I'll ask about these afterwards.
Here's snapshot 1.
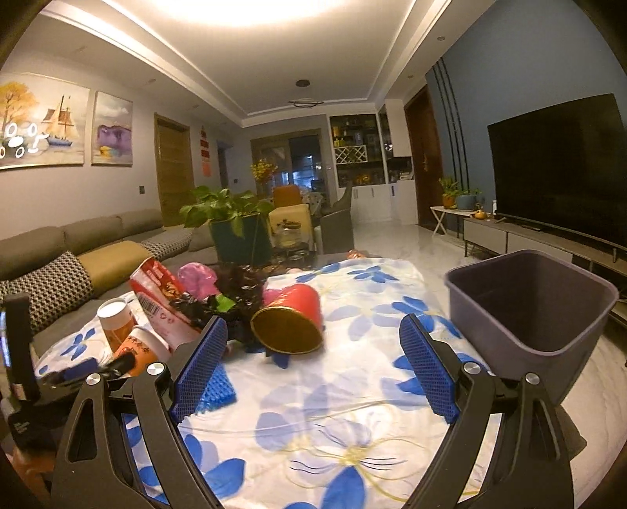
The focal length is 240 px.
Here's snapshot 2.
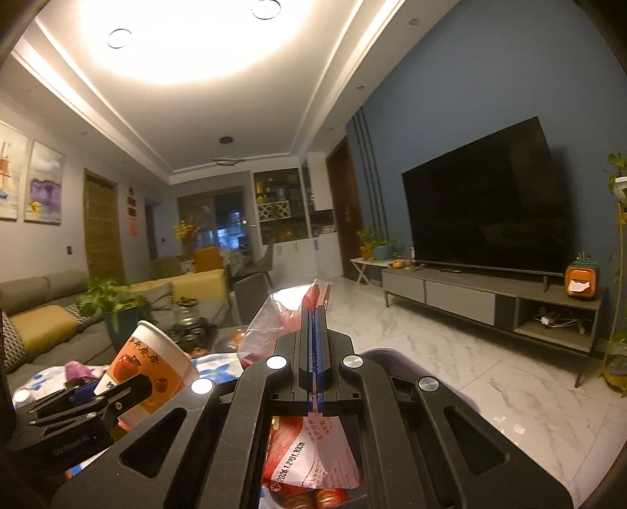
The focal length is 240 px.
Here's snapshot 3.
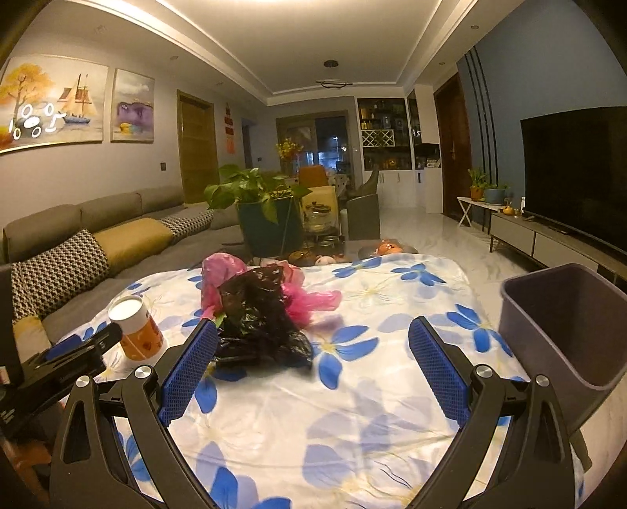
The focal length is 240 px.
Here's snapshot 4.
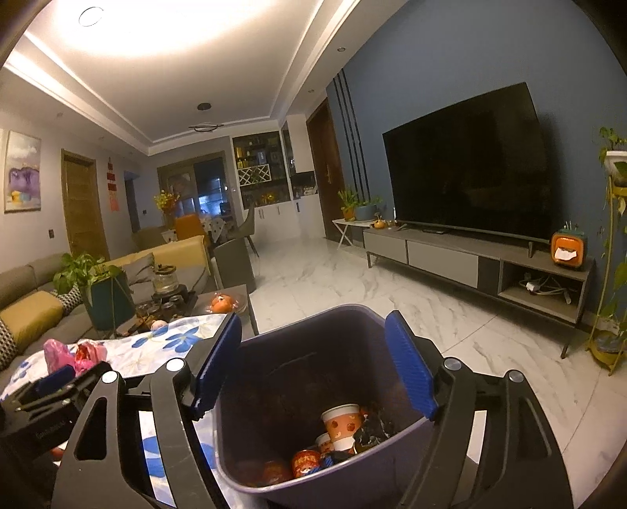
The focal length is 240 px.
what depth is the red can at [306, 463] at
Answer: 0.30 meters.
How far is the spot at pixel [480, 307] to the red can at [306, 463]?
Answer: 1.36 meters.
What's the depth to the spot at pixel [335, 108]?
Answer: 2.94 meters.
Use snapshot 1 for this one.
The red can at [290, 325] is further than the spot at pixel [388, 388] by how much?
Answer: 0.08 meters.
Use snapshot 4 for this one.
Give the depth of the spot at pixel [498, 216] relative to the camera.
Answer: 1.11 meters.
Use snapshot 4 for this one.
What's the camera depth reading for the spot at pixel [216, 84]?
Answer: 2.54 meters.
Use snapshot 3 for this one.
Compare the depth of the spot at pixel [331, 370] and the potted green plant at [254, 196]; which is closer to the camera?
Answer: The spot at pixel [331, 370].
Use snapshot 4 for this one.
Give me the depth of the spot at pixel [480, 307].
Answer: 1.19 meters.
